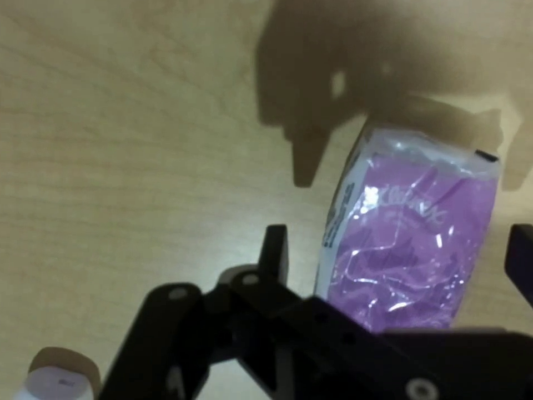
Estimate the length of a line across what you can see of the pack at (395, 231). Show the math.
Physical size ≈ 6.5 cm
Edges: (329, 211), (476, 256)
Size in the image = √((476 − 329)² + (256 − 211)²) = 154 px
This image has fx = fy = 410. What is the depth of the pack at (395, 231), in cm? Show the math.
Distance = focal length × physical size ÷ size in the image = 410 × 6.5 ÷ 154 = 17.3 cm
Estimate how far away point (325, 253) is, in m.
0.183
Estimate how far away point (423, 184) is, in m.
0.162
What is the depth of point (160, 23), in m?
0.164
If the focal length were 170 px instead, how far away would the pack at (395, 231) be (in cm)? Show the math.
Distance = focal length × physical size ÷ size in the image = 170 × 6.5 ÷ 154 = 7.2 cm
